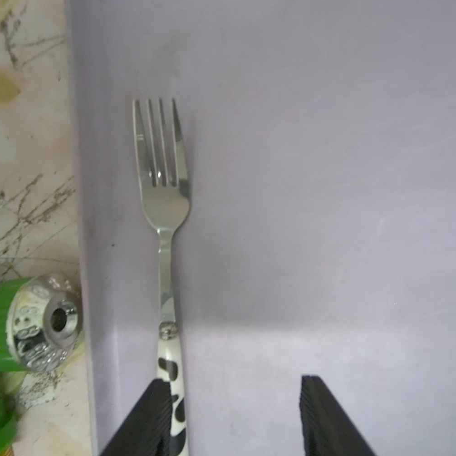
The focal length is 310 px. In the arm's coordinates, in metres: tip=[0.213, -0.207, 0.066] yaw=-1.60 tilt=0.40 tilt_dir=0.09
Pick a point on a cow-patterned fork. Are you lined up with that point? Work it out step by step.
Cow-patterned fork: at (164, 184)
Spot straight below the gripper: (242, 325)
Error right in the image ≈ -0.036 m
Error up in the image ≈ 0.064 m
Image right, in the arm's axes = (cos(yaw), sin(yaw)) = (cos(-1.60), sin(-1.60)) = (-0.029, -1.000)
Image up, in the arm's axes = (-sin(yaw), cos(yaw)) = (1.000, -0.029)
Move = error right · image right + error up · image up = -0.036 · (-0.029, -1.000) + 0.064 · (1.000, -0.029) = (0.065, 0.034) m
Target = tip + move = (0.213, -0.207) + (0.065, 0.034) = (0.278, -0.173) m
Distance to move = √(0.065² + 0.034²) = 0.073 m
Lined up (within 0.02 m)? 0.073 ≥ 0.02, so no
